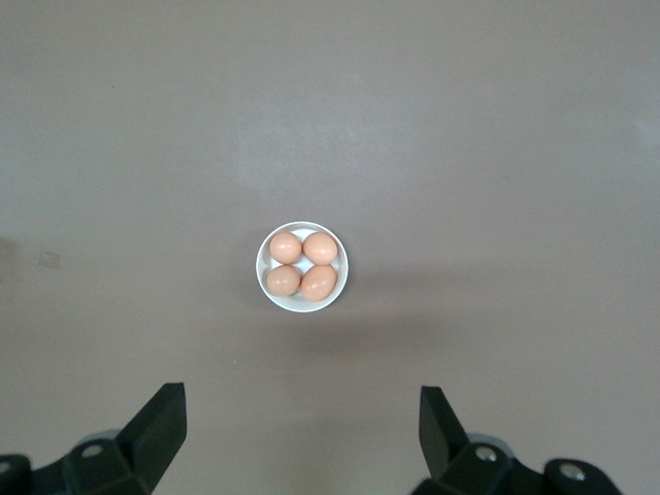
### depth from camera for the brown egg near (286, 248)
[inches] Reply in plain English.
20.0 in, roughly.

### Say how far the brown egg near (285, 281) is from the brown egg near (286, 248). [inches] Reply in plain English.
1.7 in or so.

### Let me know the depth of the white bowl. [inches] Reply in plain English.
Depth: 21.1 in.

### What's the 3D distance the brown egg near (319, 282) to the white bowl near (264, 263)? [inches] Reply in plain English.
Around 3.1 in, point to point.

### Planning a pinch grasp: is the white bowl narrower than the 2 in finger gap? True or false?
False.

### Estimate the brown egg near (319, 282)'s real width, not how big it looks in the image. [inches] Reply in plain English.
I'd say 1.6 in.

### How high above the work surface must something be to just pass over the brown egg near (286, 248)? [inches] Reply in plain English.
Its top is 2.1 in up.

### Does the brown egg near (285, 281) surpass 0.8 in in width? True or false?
True.

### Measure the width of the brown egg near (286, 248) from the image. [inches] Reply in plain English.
Around 1.6 in across.

